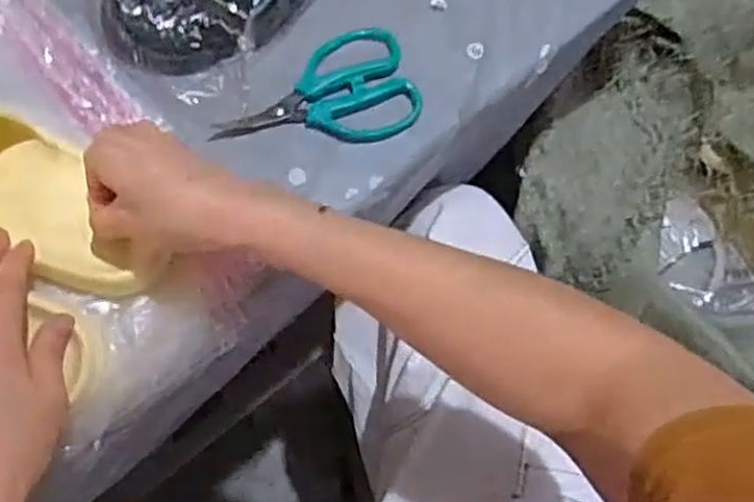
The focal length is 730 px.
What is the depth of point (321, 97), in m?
0.532
